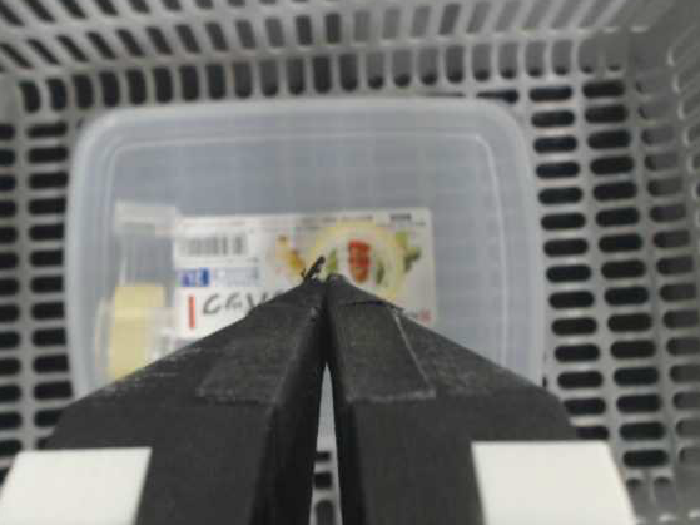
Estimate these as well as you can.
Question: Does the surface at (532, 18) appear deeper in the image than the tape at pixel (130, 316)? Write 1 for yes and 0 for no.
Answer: 1

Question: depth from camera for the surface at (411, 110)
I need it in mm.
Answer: 364 mm

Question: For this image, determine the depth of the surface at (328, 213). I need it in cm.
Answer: 35.7 cm

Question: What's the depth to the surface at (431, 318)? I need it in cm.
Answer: 35.1 cm

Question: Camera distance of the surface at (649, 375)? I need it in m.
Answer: 0.429 m

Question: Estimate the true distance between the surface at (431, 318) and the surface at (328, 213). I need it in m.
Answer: 0.065 m

